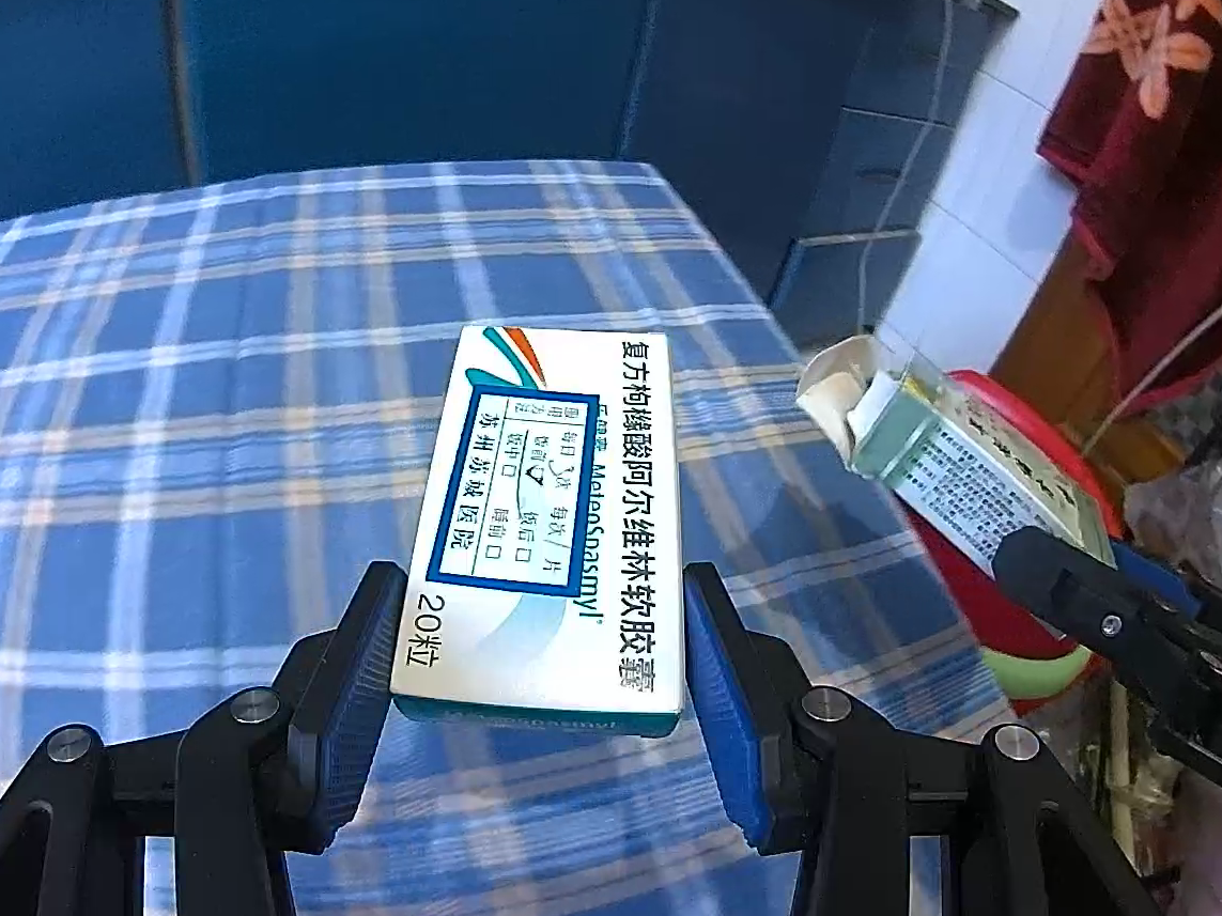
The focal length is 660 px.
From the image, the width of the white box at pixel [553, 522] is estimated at forty-nine millimetres.
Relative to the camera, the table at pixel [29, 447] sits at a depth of two hundred nineteen millimetres.
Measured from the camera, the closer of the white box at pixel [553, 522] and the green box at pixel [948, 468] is the white box.
